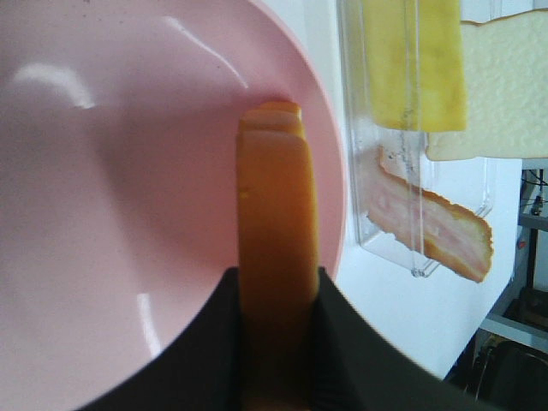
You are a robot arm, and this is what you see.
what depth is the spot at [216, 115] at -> around 19.4 centimetres
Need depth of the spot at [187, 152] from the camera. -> around 18.7 centimetres
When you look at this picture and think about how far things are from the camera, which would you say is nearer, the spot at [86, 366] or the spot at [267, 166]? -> the spot at [267, 166]
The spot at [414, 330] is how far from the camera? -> around 41.8 centimetres
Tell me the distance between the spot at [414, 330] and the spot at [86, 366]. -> around 33.5 centimetres
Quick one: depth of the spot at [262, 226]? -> around 9.3 centimetres
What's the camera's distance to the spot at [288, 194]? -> around 9.5 centimetres
